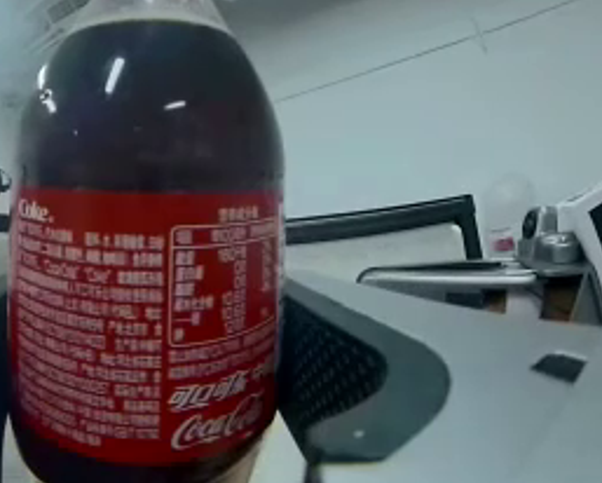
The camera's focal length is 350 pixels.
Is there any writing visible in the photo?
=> Yes, there is printed writing in view.
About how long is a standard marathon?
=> About 42 kilometres
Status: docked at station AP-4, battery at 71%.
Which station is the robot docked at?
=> The robot is docked at station AP-4.
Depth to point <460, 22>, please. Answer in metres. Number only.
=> 1.97
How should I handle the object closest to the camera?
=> Hold it gently but securely around its sides and keep it upright without shaking it.
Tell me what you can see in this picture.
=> A bottle of dark cola with a red Coca-Cola label stands close to the camera, with grey and black equipment and a pale wall behind it.
